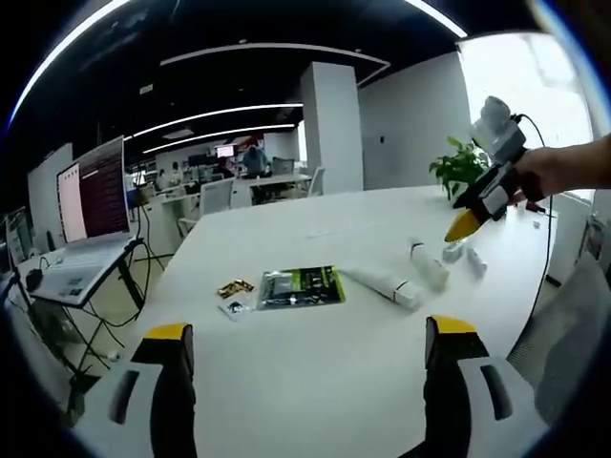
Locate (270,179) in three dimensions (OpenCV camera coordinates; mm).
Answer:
(-537, -687, 2744)

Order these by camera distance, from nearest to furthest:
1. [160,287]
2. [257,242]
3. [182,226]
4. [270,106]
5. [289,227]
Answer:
1. [160,287]
2. [257,242]
3. [289,227]
4. [182,226]
5. [270,106]

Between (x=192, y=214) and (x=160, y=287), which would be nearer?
(x=160, y=287)

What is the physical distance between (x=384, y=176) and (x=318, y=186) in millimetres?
1994

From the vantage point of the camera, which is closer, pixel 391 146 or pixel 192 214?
pixel 192 214

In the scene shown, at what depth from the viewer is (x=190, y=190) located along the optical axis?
229.0cm

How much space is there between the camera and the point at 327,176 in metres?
3.089

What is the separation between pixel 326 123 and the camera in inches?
110.90

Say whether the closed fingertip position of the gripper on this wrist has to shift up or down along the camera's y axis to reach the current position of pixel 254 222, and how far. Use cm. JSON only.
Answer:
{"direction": "up", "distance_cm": 7.6}

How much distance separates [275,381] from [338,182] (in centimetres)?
316.3

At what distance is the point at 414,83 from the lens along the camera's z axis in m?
2.290

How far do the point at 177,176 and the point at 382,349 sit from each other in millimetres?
5919

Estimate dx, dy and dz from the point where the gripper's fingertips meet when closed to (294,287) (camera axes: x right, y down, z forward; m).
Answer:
(-0.026, 0.064, 0.260)

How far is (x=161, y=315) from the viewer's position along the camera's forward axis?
299mm

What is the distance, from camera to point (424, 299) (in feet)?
1.004

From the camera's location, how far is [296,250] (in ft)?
1.794

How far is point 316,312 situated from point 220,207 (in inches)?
68.24

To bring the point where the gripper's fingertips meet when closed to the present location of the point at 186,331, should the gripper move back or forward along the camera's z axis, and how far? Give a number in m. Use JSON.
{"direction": "back", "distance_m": 0.042}

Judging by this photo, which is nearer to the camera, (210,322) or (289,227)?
(210,322)

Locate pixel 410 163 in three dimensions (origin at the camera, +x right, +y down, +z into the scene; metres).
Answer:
(1.679, -1.078, 2.919)

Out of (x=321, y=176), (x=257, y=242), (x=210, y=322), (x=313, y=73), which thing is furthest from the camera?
(x=313, y=73)

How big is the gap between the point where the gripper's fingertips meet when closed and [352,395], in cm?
15.5

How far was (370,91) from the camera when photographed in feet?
10.908

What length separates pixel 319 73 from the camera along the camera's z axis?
2530 mm

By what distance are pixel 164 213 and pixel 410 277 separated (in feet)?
8.688

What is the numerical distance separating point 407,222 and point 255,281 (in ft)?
1.812

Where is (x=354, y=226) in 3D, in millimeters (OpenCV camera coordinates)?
(155, -8, 678)
